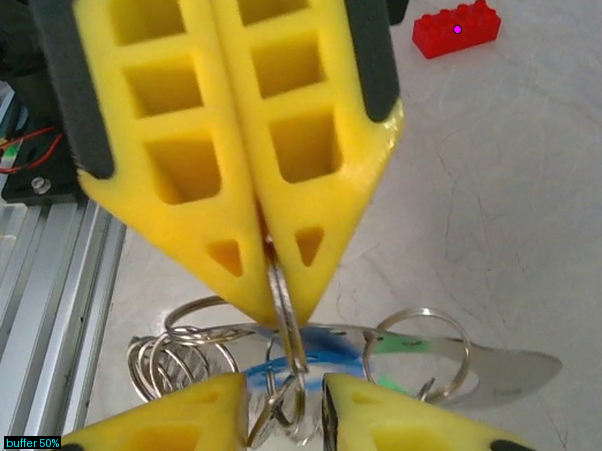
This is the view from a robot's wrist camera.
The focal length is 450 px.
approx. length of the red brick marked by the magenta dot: 70 millimeters
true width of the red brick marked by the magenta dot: 36 millimeters
